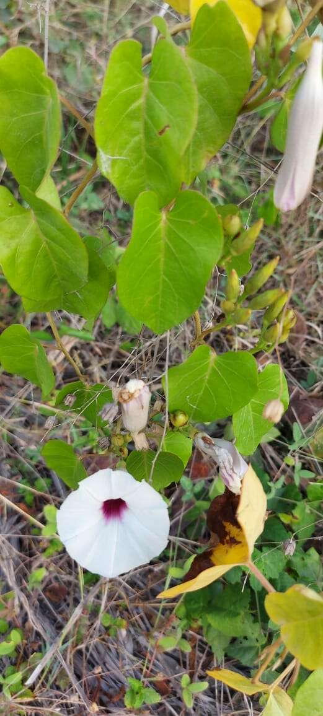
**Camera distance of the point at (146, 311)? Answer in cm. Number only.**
41.7

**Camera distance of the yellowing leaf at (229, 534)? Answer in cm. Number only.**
47.3

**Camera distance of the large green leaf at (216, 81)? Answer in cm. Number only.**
39.7

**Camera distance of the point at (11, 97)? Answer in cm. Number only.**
40.4

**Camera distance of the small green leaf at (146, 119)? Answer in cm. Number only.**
39.2

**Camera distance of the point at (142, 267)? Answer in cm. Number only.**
41.1

